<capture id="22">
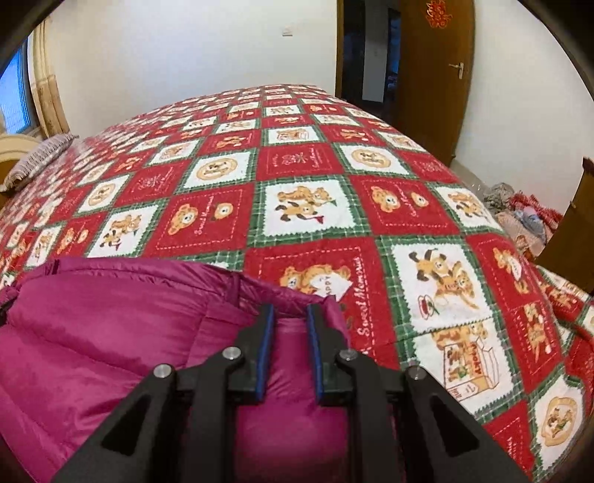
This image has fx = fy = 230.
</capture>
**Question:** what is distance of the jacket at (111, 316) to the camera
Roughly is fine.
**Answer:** ~11 centimetres

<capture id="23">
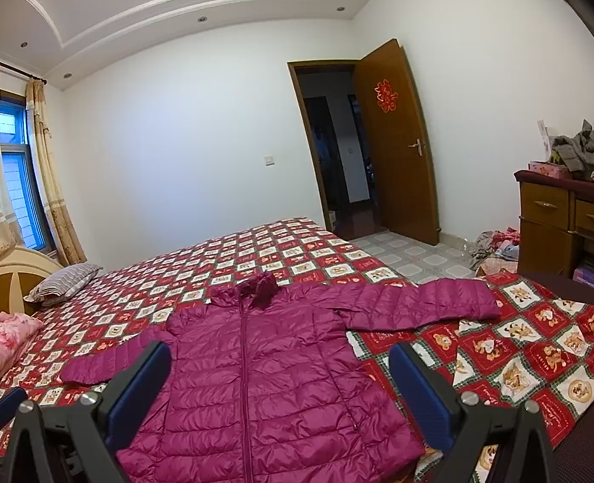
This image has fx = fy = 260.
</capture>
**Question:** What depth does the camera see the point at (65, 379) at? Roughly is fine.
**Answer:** ~41 centimetres

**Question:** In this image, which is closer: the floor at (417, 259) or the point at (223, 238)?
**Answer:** The point at (223, 238)

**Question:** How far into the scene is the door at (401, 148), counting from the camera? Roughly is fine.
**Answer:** ~250 centimetres

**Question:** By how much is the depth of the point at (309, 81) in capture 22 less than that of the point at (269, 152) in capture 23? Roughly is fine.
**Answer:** 94 centimetres

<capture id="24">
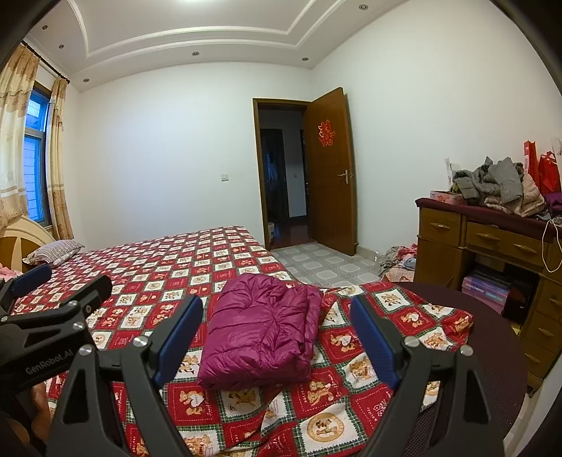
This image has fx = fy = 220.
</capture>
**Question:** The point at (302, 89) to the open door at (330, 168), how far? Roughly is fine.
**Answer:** ~138 centimetres

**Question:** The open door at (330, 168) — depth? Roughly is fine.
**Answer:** ~269 centimetres

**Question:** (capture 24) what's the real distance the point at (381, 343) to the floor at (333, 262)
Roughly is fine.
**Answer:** ~253 centimetres

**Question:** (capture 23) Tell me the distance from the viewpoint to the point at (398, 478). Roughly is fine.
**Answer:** ~21 centimetres

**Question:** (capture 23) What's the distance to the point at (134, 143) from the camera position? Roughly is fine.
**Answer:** ~216 centimetres

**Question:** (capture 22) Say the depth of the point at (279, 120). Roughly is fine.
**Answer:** ~41 centimetres

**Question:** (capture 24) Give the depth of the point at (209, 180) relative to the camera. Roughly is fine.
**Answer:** ~257 centimetres

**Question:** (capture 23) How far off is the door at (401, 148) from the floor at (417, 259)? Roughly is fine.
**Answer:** ~116 centimetres

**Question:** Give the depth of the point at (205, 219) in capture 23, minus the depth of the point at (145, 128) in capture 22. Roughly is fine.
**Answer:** 203 centimetres

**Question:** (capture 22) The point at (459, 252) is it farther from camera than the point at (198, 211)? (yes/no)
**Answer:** No

